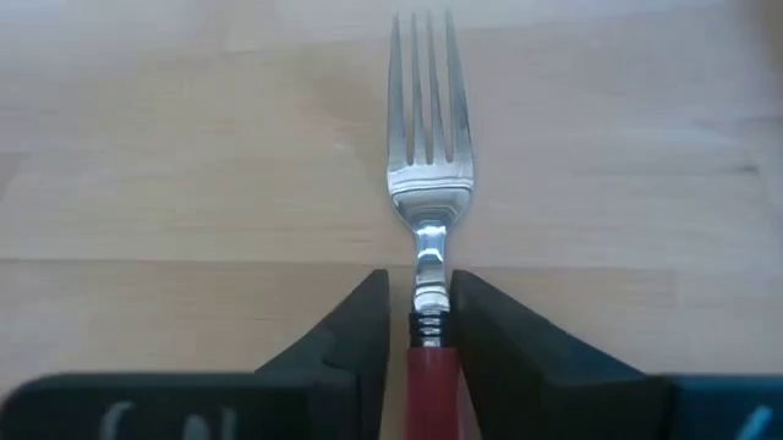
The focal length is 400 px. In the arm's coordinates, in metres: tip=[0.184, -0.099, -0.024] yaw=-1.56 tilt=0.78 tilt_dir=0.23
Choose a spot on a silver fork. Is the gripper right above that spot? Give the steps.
Silver fork: at (428, 160)
Where the gripper would land: (428, 287)
Offset right in the image: about 0.002 m
Offset up in the image: about 0.036 m
Image right, in the arm's axes = (cos(yaw), sin(yaw)) = (cos(-1.56), sin(-1.56)) = (0.011, -1.000)
Image up, in the arm's axes = (-sin(yaw), cos(yaw)) = (1.000, 0.011)
Move = offset right * image right + offset up * image up = 0.002 * (0.011, -1.000) + 0.036 * (1.000, 0.011) = (0.036, -0.002) m
New position = tip + move = (0.184, -0.099) + (0.036, -0.002) = (0.220, -0.101) m
Length of the move = sqrt(0.036^2 + (-0.002)^2) = 0.036 m
Lined up (within 0.02 m)? 0.036 >= 0.02, so no
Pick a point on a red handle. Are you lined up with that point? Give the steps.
Red handle: at (422, 368)
Where the gripper would land: (428, 287)
Offset right in the image: about 0.000 m
Offset up in the image: about -0.022 m
Image right, in the arm's axes = (cos(yaw), sin(yaw)) = (cos(-1.56), sin(-1.56)) = (0.011, -1.000)
Image up, in the arm's axes = (-sin(yaw), cos(yaw)) = (1.000, 0.011)
Move = offset right * image right + offset up * image up = 0.000 * (0.011, -1.000) + (-0.022) * (1.000, 0.011) = (-0.022, 0.000) m
New position = tip + move = (0.184, -0.099) + (-0.022, 0.000) = (0.162, -0.099) m
Length of the move = sqrt((-0.022)^2 + 0.000^2) = 0.022 m
Lined up (within 0.02 m)? 0.022 >= 0.02, so no
